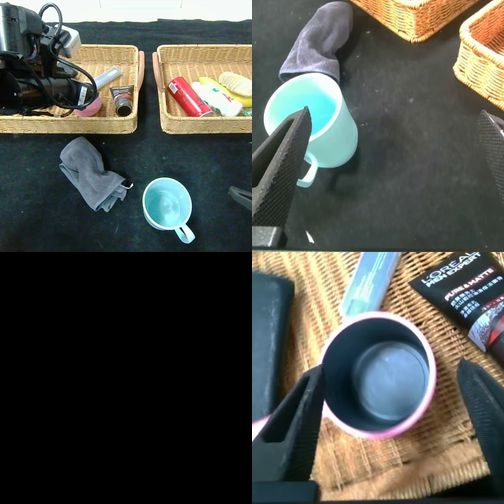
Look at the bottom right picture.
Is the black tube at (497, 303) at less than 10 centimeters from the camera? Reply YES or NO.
NO
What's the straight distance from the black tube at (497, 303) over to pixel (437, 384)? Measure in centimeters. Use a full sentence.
The straight-line distance between the black tube at (497, 303) and pixel (437, 384) is 7.8 centimeters.
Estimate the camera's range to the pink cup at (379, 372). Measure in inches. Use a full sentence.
The pink cup at (379, 372) appears at a camera distance of 7.6 inches.
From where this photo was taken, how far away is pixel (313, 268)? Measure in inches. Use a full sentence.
Pixel (313, 268) appears at a camera distance of 9.3 inches.
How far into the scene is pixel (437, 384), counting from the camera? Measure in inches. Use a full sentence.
The estimated depth of pixel (437, 384) from the camera is 8.0 inches.
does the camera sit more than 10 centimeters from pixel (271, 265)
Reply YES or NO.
YES
